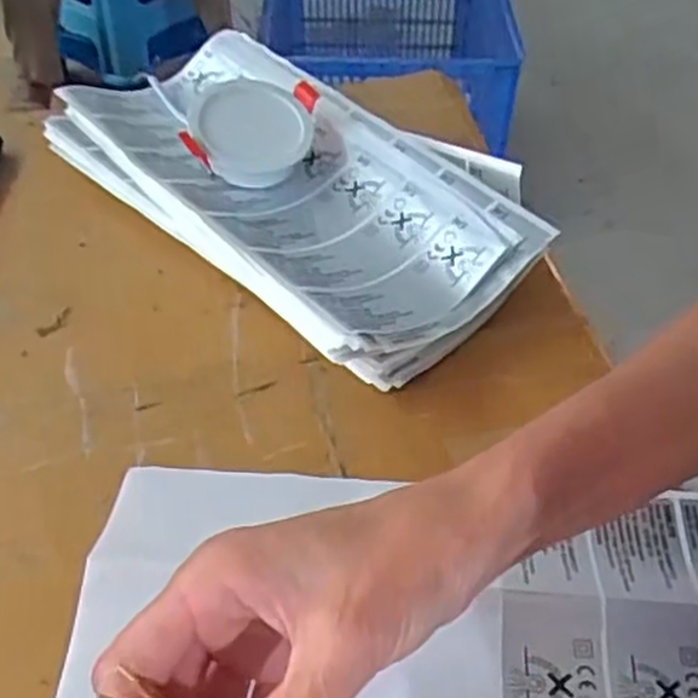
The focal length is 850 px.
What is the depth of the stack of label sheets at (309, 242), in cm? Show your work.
Edge pixels: (63, 86), (440, 361)
Real size ≈ 28.1 cm
Size in the image = √((440 - 63)² + (361 - 86)²) = 467 px
Distance = focal length · real size / size in the image = 850 · 28.1 / 467 = 51.1 cm
